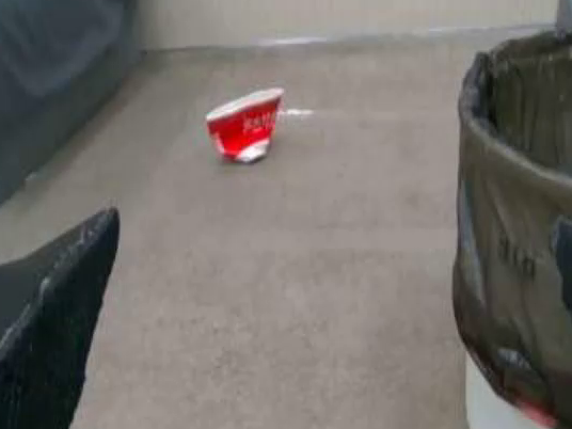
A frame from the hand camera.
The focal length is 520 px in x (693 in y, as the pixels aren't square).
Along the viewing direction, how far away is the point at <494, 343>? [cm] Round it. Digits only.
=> 42
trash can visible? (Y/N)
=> Y
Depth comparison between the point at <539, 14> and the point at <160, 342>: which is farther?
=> point at <539, 14>
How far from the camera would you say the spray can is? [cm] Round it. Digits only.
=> not in the image
